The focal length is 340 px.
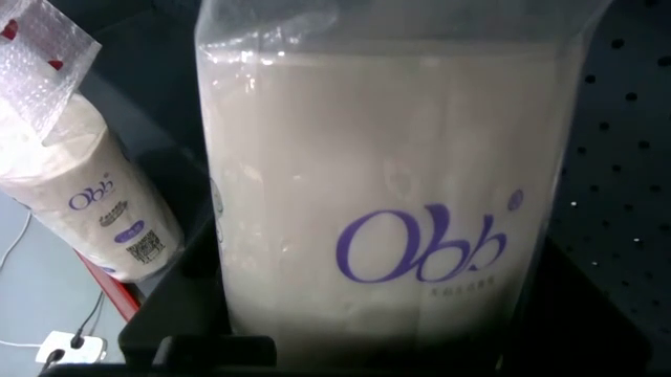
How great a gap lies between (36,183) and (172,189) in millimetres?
190

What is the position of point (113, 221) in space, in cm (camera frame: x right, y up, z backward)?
(-16.7, -2.6, -26.0)

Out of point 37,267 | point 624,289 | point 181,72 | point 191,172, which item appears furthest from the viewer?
point 37,267

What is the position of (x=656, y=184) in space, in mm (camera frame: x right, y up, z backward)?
(228, 2, -244)

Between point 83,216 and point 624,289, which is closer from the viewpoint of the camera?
point 83,216

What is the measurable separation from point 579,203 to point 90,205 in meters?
0.378

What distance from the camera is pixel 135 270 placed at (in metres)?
0.312

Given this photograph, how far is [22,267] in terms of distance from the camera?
1.304 m

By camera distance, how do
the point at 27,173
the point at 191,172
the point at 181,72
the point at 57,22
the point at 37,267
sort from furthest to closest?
the point at 37,267 > the point at 181,72 > the point at 191,172 > the point at 57,22 > the point at 27,173

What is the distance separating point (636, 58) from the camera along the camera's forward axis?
0.727 ft

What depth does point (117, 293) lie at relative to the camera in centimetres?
33.3

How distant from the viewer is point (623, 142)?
0.247 m

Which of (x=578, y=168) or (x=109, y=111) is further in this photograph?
(x=109, y=111)

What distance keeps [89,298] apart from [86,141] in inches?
51.81

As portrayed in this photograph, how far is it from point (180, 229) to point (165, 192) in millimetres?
66

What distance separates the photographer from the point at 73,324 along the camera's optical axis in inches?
46.98

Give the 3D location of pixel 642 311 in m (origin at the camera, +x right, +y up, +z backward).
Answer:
(0.253, -0.102, -0.283)

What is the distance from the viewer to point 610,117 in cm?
24.6

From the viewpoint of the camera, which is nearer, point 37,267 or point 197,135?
point 197,135

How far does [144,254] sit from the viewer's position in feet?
0.999

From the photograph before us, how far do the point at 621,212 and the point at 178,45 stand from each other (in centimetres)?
62.4

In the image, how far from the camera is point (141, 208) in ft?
0.915

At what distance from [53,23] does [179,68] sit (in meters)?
0.304
